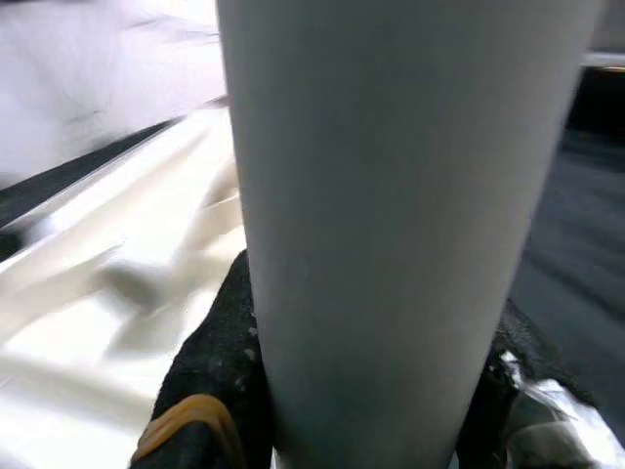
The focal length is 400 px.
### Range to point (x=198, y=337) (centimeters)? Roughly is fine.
About 6 cm from the camera.

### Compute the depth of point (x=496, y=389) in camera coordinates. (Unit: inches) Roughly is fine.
Roughly 2 in.

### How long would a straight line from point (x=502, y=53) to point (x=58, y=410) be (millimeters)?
Roughly 275 mm.

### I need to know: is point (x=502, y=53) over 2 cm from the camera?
yes

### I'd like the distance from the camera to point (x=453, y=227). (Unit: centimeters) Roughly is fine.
The camera is 5 cm from point (x=453, y=227).

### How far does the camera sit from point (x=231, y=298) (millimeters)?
I'd say 67 mm.

